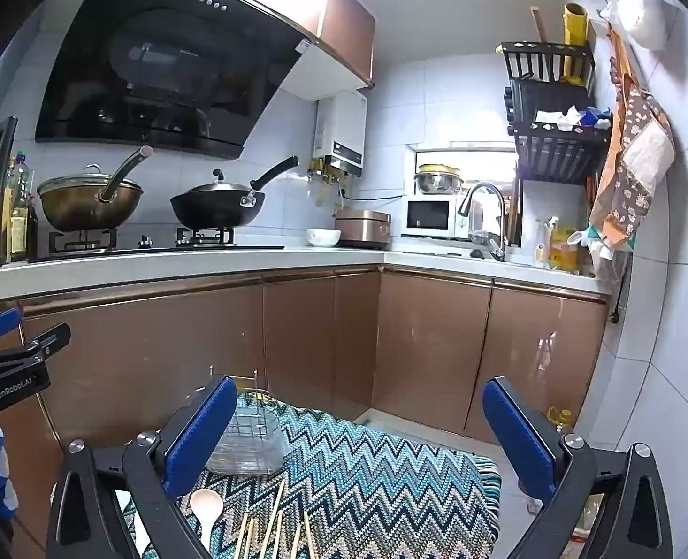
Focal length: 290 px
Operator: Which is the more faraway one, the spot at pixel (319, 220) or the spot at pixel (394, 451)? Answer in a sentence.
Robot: The spot at pixel (319, 220), it's more distant.
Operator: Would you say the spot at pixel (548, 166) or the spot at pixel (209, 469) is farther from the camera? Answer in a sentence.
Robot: That would be the spot at pixel (548, 166).
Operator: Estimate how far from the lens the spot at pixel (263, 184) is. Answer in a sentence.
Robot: The camera is 76.8 centimetres from the spot at pixel (263, 184).
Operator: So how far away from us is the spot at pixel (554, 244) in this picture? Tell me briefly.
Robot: Depth: 115.0 centimetres.
